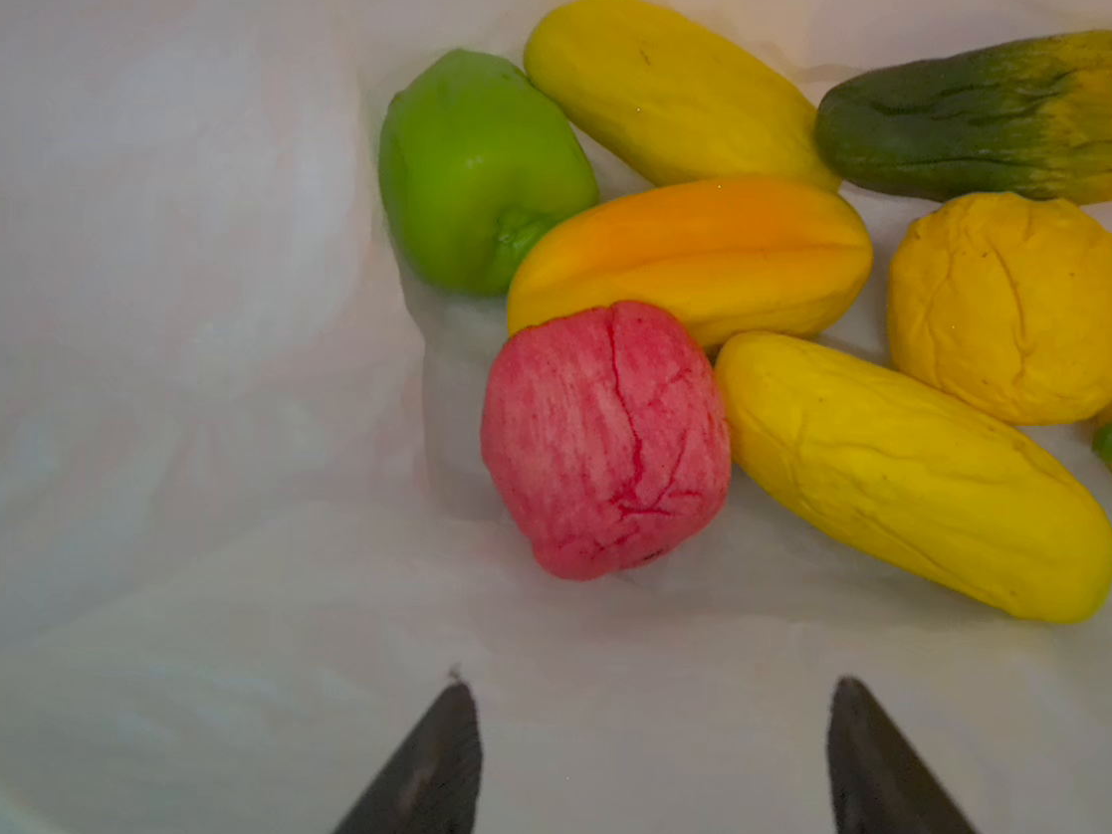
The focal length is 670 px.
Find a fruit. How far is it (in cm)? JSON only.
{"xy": [908, 468], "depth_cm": 17.9}
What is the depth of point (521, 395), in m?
0.165
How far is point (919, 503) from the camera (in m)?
0.178
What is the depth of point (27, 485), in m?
0.210
